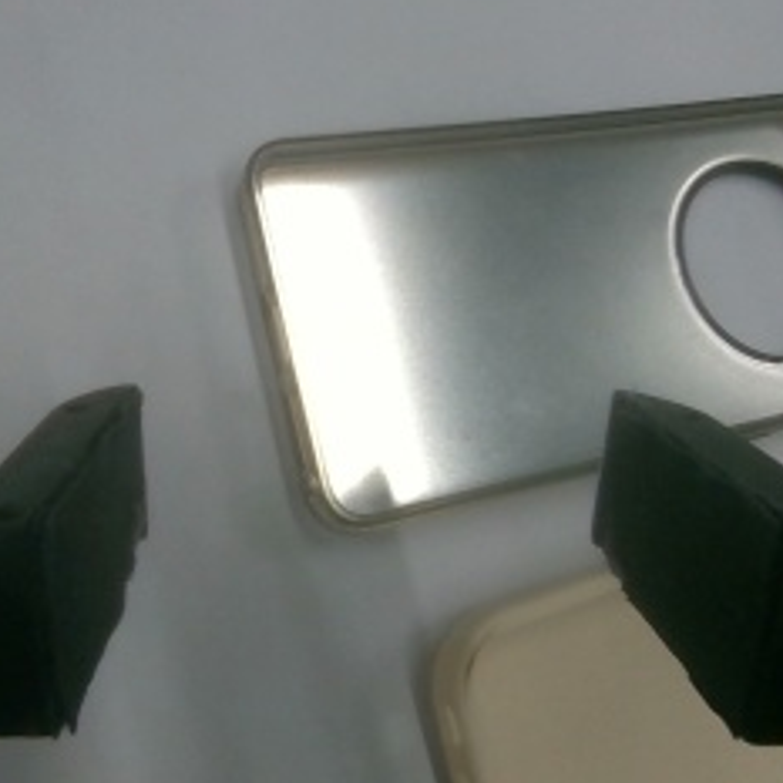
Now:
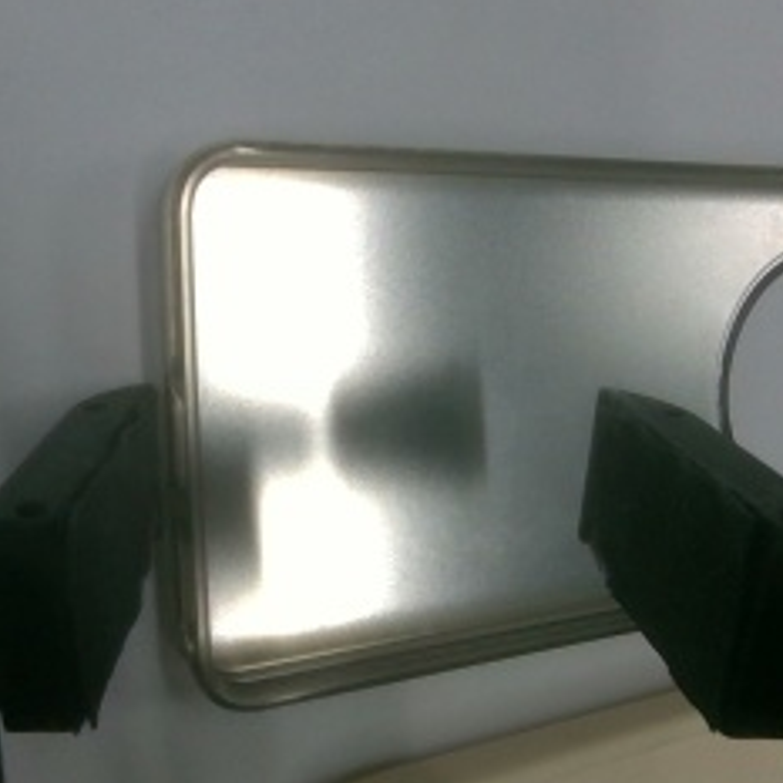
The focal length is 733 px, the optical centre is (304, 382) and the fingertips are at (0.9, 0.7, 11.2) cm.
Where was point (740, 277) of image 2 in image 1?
[666, 198]
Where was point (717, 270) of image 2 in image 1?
[645, 195]
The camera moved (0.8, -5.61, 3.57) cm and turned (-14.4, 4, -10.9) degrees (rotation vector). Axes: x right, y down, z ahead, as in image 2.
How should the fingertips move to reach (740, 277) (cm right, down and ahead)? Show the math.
Match in image 1: (666, 198)
Lens distortion: small
With the camera's turn undone = (666, 198) rotated by (14.4, -4, 10.9) degrees = (680, 71)
Disparity in y = 71 - 277 = -206 px
Pixels from centre = 71 - 382 = -311 px
Depth = (focal length * move down - pixels from centre * move ahead) / disparity = (733 * (-5.61) - (-311) * 3.57) / (-206) = (-4112.13 - (-1110.27)) / (-206) = -3001.86 / (-206) = 14.6 cm
Right of the camera = (x - centre x) * depth / focal length = (740 - 304) * 14.6 / 733 = 8.7 cm
Down from the camera = (y - centre y) * depth / focal length = (277 - 382) * 14.6 / 733 = -2.1 cm
From the fingertips = (right, down, depth) - fingertips = (8.7, -2.1, 14.6) - (0.9, 0.7, 11.2) = (7.8, -2.8, 3.4) cm
Is that point where the fingertips would close? no
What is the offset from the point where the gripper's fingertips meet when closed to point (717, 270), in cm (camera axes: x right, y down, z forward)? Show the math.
Match in image 1: (645, 195)
Lens distortion: small
With the camera's turn undone = (645, 195) rotated by (14.4, -4, 10.9) degrees = (660, 62)
Disparity in y = 62 - 270 = -208 px
Pixels from centre = 62 - 382 = -320 px
Depth = (focal length * move down - pixels from centre * move ahead) / disparity = (733 * (-5.61) - (-320) * 3.57) / (-208) = (-4112.13 - (-1142.4)) / (-208) = -2969.73 / (-208) = 14.3 cm
Right of the camera = (x - centre x) * depth / focal length = (717 - 304) * 14.3 / 733 = 8.1 cm
Down from the camera = (y - centre y) * depth / focal length = (270 - 382) * 14.3 / 733 = -2.2 cm
From the fingertips = (right, down, depth) - fingertips = (8.1, -2.2, 14.3) - (0.9, 0.7, 11.2) = (7.2, -2.9, 3.1) cm
Is that point where the fingertips would close? no
